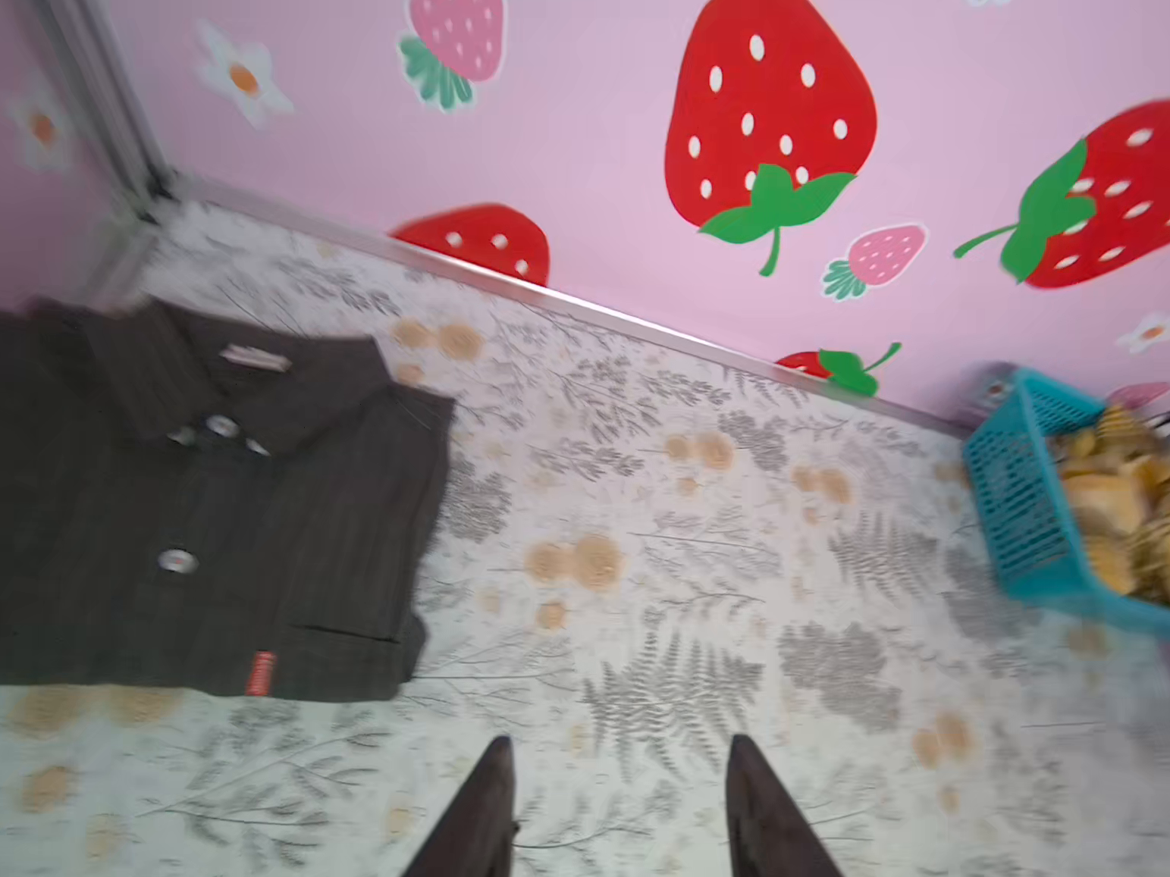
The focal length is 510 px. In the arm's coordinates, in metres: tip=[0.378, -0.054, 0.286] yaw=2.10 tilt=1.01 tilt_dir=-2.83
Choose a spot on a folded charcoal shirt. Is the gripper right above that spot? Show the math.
Folded charcoal shirt: at (114, 506)
Where the gripper would land: (474, 774)
Offset right in the picture ≈ -0.224 m
Offset up in the picture ≈ 0.129 m
Picture right, in the arm's axes = (cos(yaw), sin(yaw)) = (cos(2.10), sin(2.10)) = (-0.505, 0.863)
Picture up, in the arm's axes = (-sin(yaw), cos(yaw)) = (-0.863, -0.505)
Move = offset right × picture right + offset up × picture up = -0.224 × (-0.505, 0.863) + 0.129 × (-0.863, -0.505) = (0.002, -0.258) m
Target = tip + move = (0.378, -0.054) + (0.002, -0.258) = (0.380, -0.312) m
Length of the move = √(0.002² + (-0.258)²) = 0.258 m
Lined up (within 0.02 m)? 0.258 ≥ 0.02, so no
